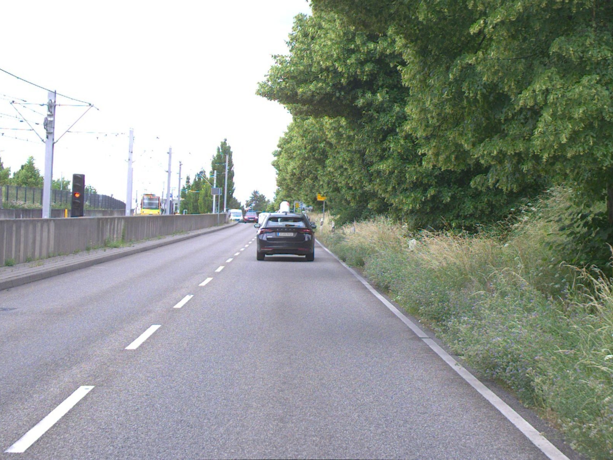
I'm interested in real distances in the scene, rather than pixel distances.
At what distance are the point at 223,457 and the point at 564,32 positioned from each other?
30.3 ft

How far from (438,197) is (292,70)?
4514 mm

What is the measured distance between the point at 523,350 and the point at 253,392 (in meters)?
2.31

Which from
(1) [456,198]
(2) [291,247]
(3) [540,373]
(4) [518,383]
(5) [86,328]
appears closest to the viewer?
(3) [540,373]

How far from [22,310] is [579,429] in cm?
1190

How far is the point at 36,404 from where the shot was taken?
10185 mm

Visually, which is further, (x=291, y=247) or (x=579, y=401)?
(x=291, y=247)

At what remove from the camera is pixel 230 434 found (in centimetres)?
892

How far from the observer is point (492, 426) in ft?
31.7

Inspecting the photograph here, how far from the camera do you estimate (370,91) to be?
30.0 meters

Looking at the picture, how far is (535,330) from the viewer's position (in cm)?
1116

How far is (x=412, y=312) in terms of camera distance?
20384 mm

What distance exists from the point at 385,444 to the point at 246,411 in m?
1.52

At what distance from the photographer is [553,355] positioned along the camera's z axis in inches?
398

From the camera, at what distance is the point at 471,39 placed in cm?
1669

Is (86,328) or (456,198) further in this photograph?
(456,198)

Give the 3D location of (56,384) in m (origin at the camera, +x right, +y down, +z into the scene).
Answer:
(-2.17, 1.33, 11.39)

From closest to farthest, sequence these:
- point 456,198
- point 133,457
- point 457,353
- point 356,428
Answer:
point 133,457
point 356,428
point 457,353
point 456,198

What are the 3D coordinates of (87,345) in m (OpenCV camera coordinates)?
(-2.47, 1.29, 14.81)

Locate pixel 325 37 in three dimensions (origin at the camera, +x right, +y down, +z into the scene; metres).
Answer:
(0.49, -4.96, 34.07)

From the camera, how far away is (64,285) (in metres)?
26.0

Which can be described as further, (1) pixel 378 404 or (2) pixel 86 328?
(2) pixel 86 328

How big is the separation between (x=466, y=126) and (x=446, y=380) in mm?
7071
